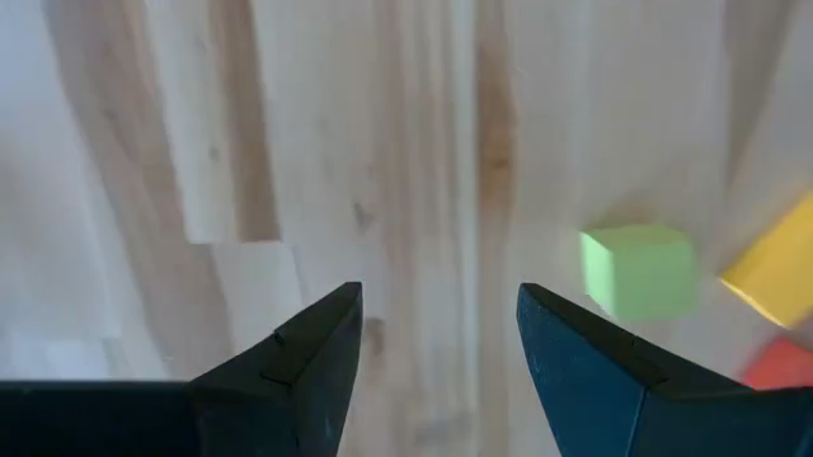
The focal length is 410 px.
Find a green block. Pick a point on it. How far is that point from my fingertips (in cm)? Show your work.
Where the fingertips would meet: pixel (447, 304), depth: about 11.0 cm
Green block: pixel (640, 269), depth: about 15.7 cm
Ahead = object depth - fingertip depth = 15.7 - 11.0 = 4.7 cm
Right of the fingertips: about 7.9 cm
Down from the fingertips: about -0.5 cm
Straight-line distance = sqrt(ahead^2 + right^2 + down^2) = sqrt(4.7^2 + 7.9^2 + (-0.5)^2) = 9.2 cm
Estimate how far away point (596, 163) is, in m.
0.170
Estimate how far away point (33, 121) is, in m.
0.177
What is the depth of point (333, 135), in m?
0.172
